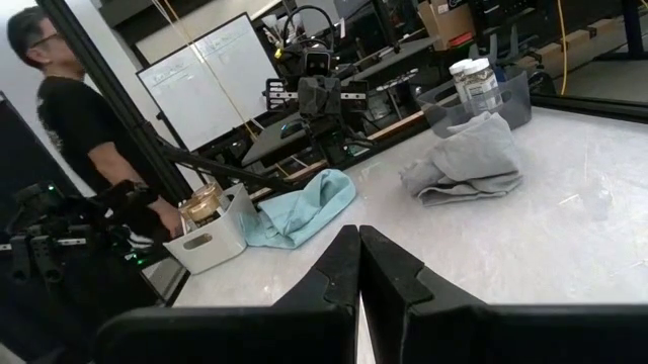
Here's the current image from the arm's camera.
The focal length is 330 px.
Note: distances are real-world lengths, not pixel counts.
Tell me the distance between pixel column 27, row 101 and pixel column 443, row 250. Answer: 324.3 cm
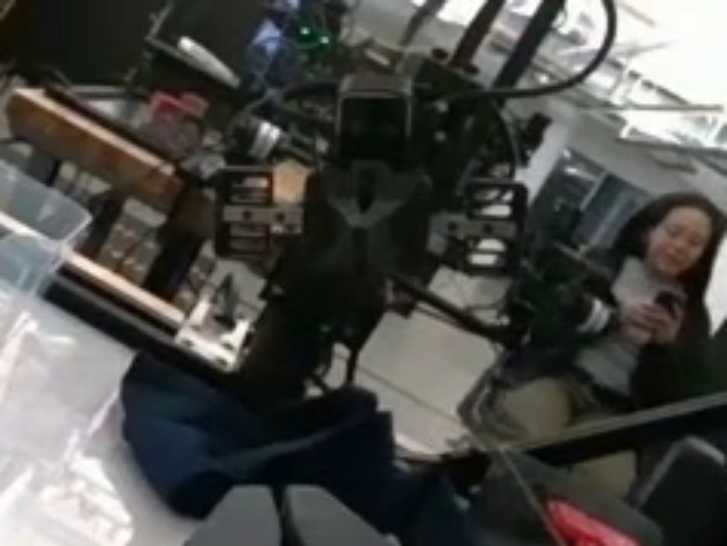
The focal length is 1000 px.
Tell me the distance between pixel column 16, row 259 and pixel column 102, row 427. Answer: 14.6 cm
